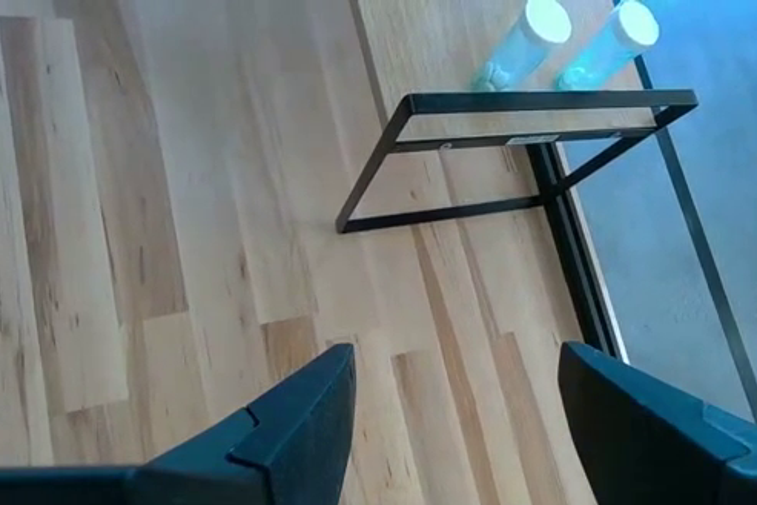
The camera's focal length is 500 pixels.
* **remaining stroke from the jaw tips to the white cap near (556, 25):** 17.3cm
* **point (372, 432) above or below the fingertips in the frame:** below
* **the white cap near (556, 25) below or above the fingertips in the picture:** above
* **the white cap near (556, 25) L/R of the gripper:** right
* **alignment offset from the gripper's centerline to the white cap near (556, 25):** 5.6cm to the right; 8.5cm up
